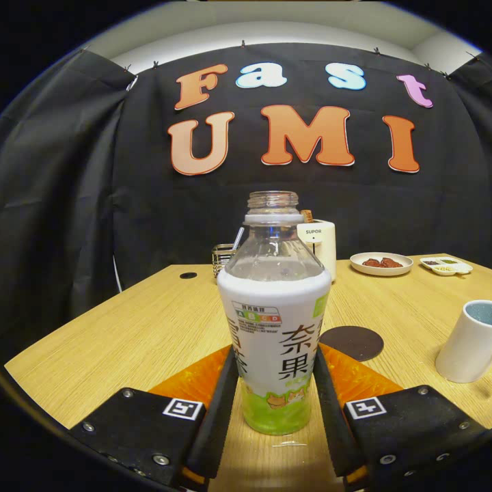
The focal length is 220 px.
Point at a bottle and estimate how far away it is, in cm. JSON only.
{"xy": [272, 279], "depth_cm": 9.4}
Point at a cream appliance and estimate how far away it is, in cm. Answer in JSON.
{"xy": [321, 227], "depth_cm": 48.9}
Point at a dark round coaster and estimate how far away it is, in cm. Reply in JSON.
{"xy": [354, 340], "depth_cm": 27.5}
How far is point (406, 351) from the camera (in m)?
0.234
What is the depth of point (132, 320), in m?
0.324
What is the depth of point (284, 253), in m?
0.103
